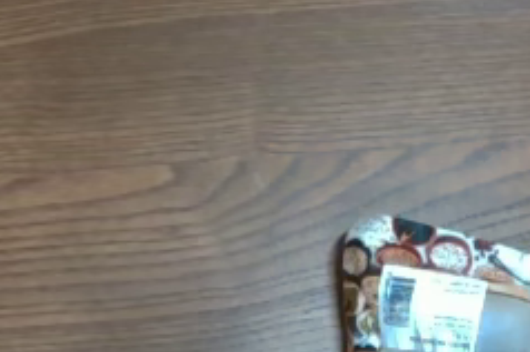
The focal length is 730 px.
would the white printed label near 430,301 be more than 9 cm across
No.

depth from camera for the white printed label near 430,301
12.8 in.

